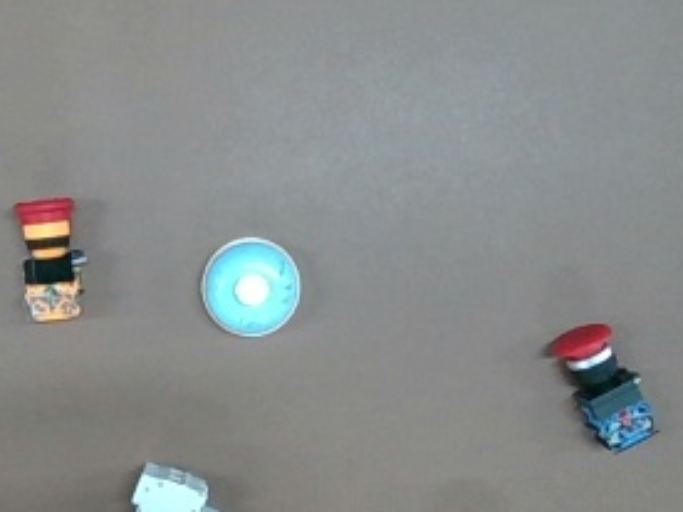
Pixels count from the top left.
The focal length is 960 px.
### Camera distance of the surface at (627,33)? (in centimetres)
65.8

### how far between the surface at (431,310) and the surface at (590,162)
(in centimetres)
14.1

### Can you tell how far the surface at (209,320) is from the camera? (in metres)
0.631

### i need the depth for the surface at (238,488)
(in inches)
25.0

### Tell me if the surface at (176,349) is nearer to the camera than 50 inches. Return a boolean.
True

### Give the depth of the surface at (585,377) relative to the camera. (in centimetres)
63.7

